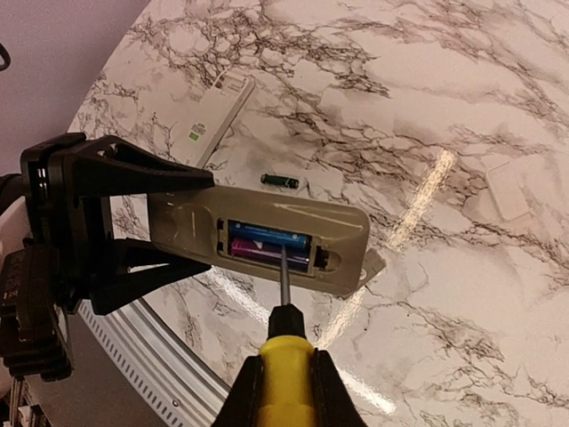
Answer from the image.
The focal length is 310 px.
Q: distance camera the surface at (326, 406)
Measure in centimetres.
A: 6.4 centimetres
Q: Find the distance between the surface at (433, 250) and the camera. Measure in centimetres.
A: 27.3 centimetres
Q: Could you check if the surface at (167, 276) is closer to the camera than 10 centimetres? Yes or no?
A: no
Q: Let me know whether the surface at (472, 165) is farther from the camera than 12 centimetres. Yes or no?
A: yes
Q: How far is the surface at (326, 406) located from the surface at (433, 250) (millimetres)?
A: 252 millimetres
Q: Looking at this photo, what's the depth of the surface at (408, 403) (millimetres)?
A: 255 millimetres
